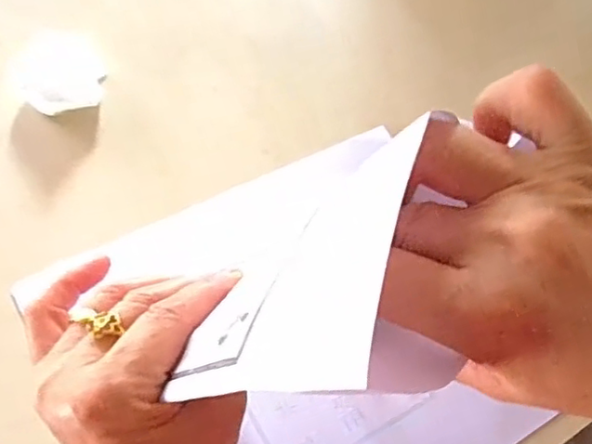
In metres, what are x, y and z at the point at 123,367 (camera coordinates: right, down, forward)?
(-0.061, 0.056, 0.233)

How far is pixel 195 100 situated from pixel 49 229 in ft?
0.562

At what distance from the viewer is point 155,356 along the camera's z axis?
0.237m

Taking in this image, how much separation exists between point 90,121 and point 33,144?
4.8cm

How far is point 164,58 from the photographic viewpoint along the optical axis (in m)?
0.632

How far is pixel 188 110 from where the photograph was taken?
59.5 centimetres

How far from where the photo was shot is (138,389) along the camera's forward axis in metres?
0.232

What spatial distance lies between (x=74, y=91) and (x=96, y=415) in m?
0.427

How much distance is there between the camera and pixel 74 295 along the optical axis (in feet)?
0.970

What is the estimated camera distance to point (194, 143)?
57.5 cm

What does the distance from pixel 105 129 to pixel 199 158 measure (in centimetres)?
8.1

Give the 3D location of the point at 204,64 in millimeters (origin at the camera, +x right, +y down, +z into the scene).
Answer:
(-78, -146, 628)

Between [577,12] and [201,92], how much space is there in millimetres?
529

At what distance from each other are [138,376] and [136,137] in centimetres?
37.1

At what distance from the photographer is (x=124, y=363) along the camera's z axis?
0.769 ft

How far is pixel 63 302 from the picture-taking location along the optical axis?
292 mm

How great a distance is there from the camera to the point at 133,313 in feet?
0.835

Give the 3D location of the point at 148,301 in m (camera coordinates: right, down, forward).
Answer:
(-0.057, 0.035, 0.259)
